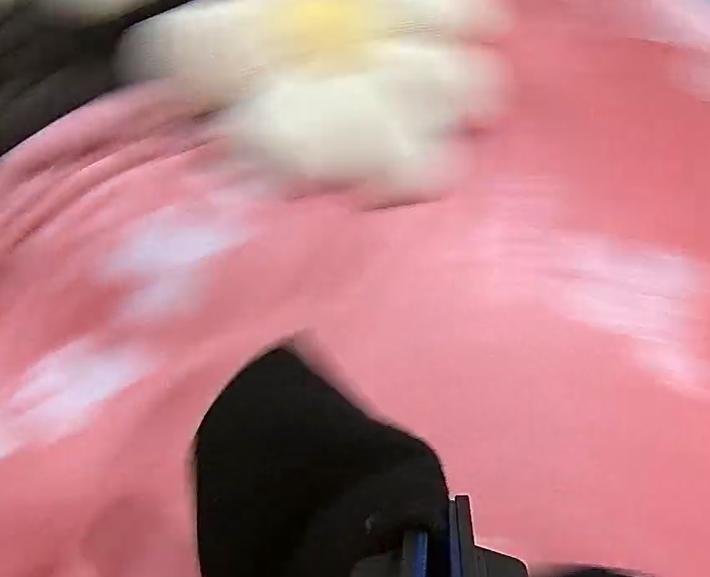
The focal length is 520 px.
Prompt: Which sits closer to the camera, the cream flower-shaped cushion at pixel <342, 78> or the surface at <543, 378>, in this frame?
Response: The surface at <543, 378>

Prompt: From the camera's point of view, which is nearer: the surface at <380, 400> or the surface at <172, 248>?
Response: The surface at <380, 400>

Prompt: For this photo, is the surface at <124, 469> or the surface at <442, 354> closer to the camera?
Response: The surface at <124, 469>

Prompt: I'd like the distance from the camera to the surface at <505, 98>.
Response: ~742 millimeters

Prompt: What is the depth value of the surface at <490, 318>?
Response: ~501 millimeters

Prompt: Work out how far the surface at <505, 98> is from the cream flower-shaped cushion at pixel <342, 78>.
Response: ~261 millimeters

